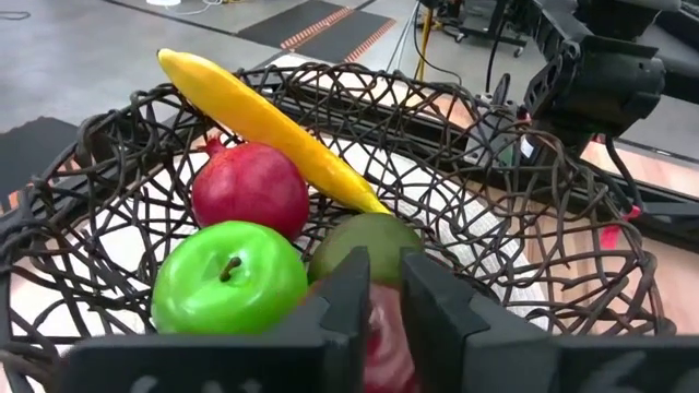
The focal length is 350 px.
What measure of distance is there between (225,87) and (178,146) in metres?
0.062

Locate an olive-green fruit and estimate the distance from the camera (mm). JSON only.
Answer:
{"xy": [371, 231], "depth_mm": 214}

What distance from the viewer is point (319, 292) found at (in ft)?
0.243

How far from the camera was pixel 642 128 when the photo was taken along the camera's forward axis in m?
2.363

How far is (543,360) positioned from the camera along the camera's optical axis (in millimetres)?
39

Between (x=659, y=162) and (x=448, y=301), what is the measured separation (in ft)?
1.781

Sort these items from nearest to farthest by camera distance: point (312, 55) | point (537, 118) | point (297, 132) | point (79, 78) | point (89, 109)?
1. point (297, 132)
2. point (537, 118)
3. point (89, 109)
4. point (79, 78)
5. point (312, 55)

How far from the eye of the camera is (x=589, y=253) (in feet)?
0.671

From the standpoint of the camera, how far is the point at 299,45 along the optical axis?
2757mm

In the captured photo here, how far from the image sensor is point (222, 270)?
0.573 ft

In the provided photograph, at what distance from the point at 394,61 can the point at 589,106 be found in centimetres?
261.0

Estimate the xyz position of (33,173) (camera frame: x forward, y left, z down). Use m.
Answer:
(1.486, 1.357, -0.113)

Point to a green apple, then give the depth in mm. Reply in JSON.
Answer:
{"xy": [227, 277], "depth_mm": 173}

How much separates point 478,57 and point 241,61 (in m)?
1.976

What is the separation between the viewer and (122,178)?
21.1cm

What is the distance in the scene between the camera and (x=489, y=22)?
3412 millimetres

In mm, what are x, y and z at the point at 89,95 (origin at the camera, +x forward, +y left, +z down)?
(1962, 1480, -585)

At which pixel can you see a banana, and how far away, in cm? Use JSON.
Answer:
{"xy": [263, 121], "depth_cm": 25.6}

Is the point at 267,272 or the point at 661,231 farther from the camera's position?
the point at 661,231

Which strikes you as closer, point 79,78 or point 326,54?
point 79,78

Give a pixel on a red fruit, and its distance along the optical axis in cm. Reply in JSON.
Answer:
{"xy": [249, 189], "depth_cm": 22.3}
